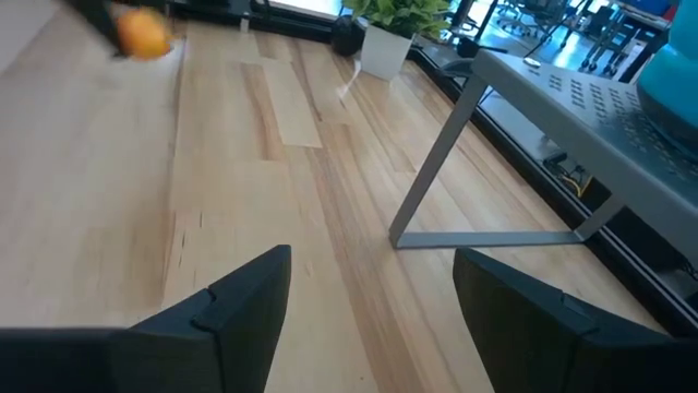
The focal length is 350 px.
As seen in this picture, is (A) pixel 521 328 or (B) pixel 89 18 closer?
(A) pixel 521 328

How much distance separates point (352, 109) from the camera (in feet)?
1.432

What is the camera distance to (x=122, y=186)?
249 millimetres

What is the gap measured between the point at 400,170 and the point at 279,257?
0.927 feet

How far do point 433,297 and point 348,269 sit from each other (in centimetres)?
6.4

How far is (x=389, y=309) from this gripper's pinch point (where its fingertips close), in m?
0.139

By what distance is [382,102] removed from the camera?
478mm

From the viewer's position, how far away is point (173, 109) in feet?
1.095

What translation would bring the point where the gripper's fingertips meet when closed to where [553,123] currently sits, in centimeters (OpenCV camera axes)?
(7.6, -5.0, 4.0)

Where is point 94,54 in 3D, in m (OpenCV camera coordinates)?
(-0.261, -0.150, 0.367)

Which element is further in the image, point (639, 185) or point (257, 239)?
point (257, 239)

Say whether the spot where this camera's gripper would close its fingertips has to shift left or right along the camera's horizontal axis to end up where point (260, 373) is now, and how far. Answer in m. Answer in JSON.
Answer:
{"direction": "left", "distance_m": 0.030}

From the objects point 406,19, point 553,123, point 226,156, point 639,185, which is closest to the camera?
point 639,185

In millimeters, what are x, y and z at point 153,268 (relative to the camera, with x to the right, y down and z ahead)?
(-114, 41, 210)

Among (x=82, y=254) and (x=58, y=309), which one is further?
(x=82, y=254)

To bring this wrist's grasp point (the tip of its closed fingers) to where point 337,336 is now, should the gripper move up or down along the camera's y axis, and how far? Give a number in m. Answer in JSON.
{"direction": "down", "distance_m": 0.063}

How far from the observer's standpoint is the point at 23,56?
0.329m

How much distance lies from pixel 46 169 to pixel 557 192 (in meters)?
0.468

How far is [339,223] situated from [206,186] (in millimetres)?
105

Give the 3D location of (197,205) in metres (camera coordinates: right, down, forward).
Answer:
(-0.106, 0.005, 0.255)

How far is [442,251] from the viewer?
292mm

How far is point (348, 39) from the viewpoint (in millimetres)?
554

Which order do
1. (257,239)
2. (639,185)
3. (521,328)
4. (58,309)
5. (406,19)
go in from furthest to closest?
(406,19)
(257,239)
(58,309)
(639,185)
(521,328)

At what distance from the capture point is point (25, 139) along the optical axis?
256mm

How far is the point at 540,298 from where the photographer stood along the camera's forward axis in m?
0.073

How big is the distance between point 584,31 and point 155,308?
4.130 meters

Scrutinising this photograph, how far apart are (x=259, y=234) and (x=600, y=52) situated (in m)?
3.913
